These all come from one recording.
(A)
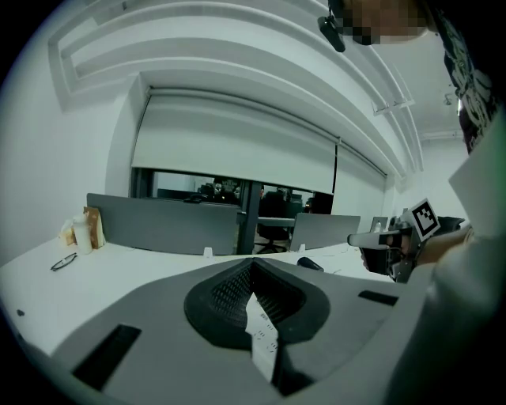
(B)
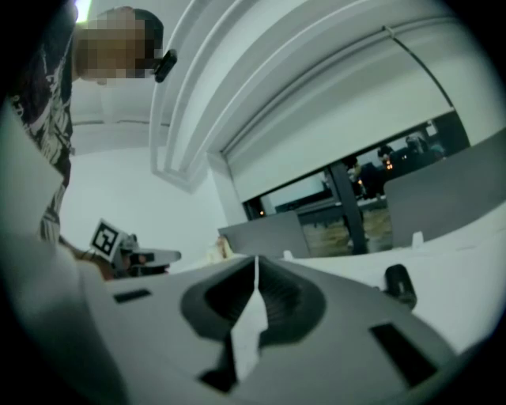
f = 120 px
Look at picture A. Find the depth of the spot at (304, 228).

Its depth is about 66.4 cm.

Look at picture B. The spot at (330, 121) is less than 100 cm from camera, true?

yep

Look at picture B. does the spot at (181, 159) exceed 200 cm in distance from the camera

nope

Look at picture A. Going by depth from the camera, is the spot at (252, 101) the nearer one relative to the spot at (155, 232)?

nope

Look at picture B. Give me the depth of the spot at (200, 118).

91.9 cm or so.

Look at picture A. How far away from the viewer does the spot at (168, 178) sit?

About 81.9 cm.

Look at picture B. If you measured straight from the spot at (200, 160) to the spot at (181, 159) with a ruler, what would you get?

About 43.5 cm, straight-line.

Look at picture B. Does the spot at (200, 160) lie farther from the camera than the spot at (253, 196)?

yep

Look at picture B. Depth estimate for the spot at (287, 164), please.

I'd estimate 79.2 cm.

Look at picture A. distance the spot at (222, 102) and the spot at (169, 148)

~49.9 cm

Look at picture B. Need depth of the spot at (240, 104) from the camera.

Roughly 71.3 cm from the viewpoint.

